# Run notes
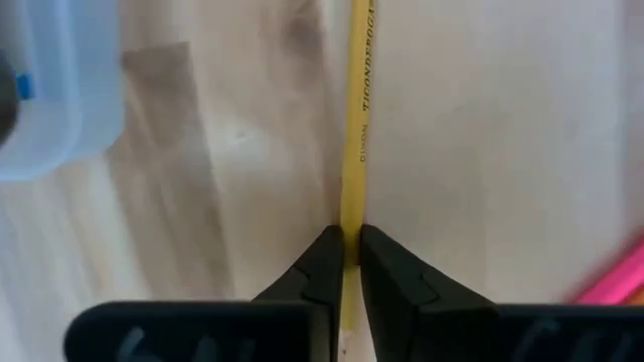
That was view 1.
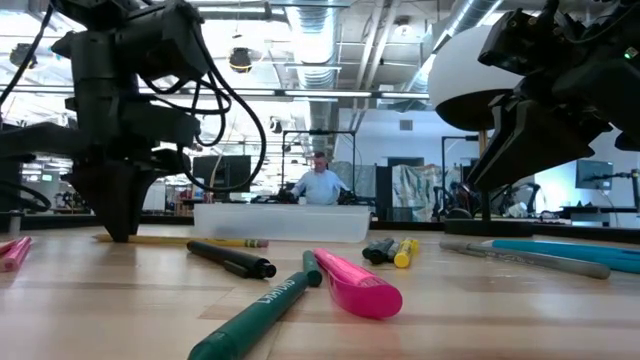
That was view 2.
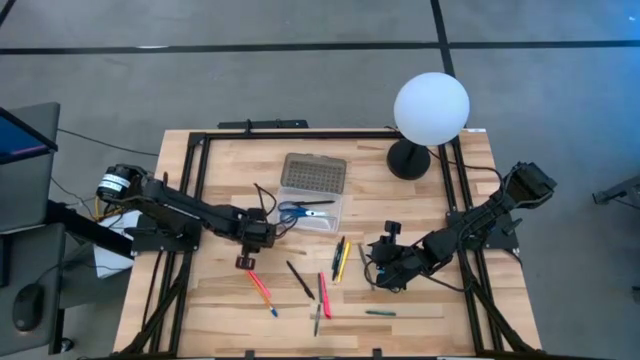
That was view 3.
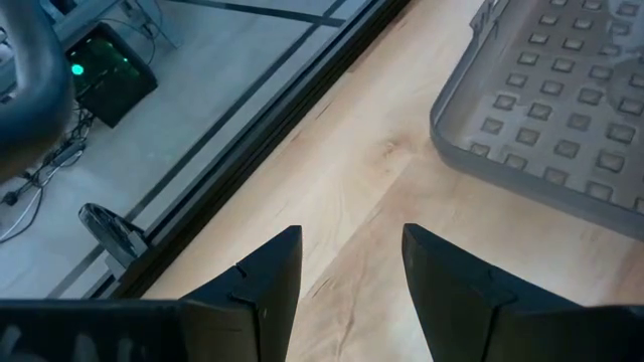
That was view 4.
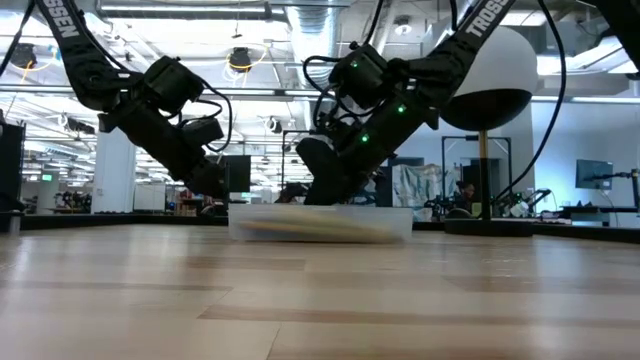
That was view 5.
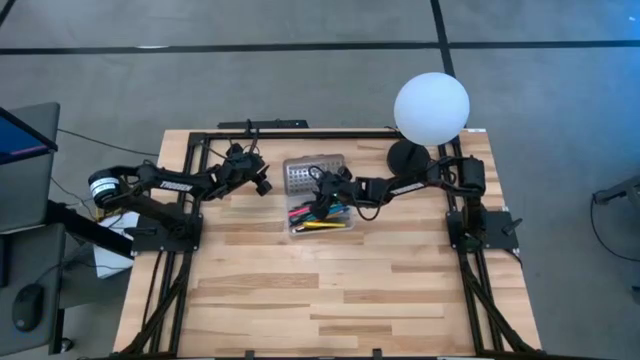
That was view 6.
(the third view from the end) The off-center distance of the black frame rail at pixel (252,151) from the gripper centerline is 0.061 metres to the left.
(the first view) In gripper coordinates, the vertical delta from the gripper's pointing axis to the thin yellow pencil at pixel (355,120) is 0.041 metres up.
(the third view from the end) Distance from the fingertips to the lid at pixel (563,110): 0.141 metres.
